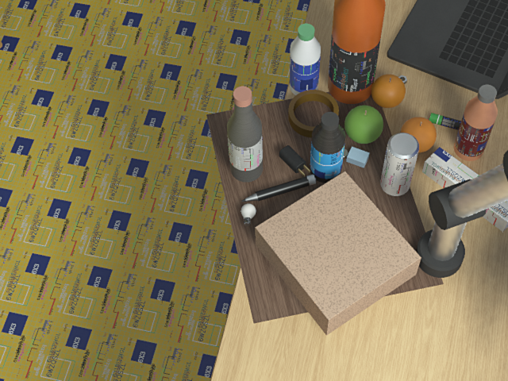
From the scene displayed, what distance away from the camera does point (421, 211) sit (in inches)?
63.85

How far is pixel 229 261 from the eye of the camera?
2480mm

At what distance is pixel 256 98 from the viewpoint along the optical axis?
2.753 metres

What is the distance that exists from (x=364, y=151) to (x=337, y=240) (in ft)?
0.736

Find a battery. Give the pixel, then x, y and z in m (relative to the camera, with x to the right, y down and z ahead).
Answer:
[444,121], at (0.356, -0.130, 1.698)

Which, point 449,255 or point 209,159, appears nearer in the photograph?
point 449,255

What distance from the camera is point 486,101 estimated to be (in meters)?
1.532

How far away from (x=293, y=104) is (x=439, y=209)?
0.427 m

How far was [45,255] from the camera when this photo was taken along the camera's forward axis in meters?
2.502

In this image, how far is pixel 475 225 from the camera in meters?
1.605

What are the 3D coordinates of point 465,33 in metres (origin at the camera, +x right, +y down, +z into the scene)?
(0.420, -0.311, 1.806)

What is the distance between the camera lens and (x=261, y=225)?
1.537 metres

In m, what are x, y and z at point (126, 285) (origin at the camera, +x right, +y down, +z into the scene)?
(-0.343, 0.255, 2.451)

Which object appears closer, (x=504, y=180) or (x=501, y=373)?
(x=504, y=180)

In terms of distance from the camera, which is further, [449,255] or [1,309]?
[1,309]

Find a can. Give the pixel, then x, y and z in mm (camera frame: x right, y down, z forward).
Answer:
(399, 163), at (246, -45, 1540)

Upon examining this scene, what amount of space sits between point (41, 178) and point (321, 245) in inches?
52.42

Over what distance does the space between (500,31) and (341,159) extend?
0.467 meters

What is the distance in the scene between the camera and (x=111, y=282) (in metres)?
2.456
